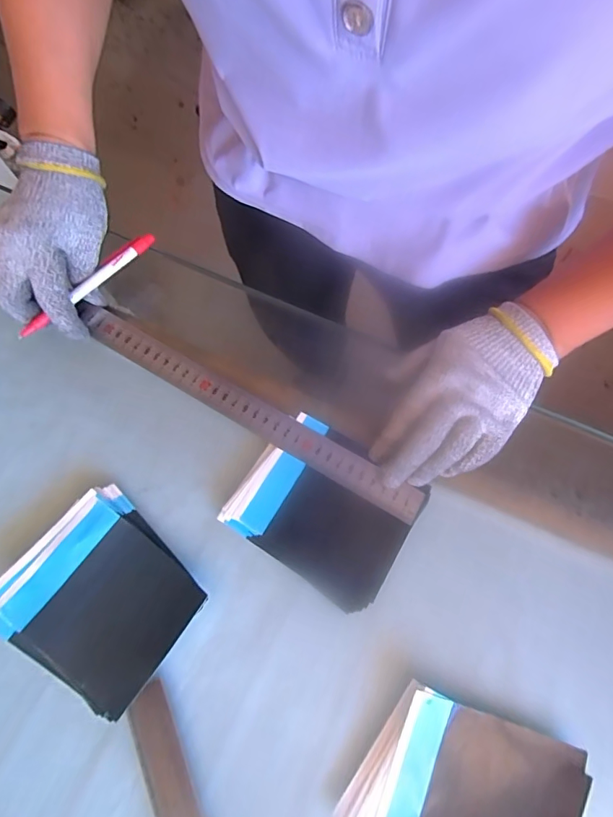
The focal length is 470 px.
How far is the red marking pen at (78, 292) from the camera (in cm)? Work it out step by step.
Edge pixels: (19, 336), (152, 235)
Real size parallel to the image plane ≈ 14.1 cm
Apparent size = √((152 - 19)² + (336 - 235)²) = 167 px
Depth = focal length · real size / apparent size = 470 · 14.1 / 167 = 39.7 cm
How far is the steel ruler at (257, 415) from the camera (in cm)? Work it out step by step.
Edge pixels: (89, 319), (420, 510)
Real size parallel to the image plane ≈ 31.6 cm
Apparent size = √((420 - 89)² + (510 - 319)²) = 382 px
Depth = focal length · real size / apparent size = 470 · 31.6 / 382 = 38.9 cm
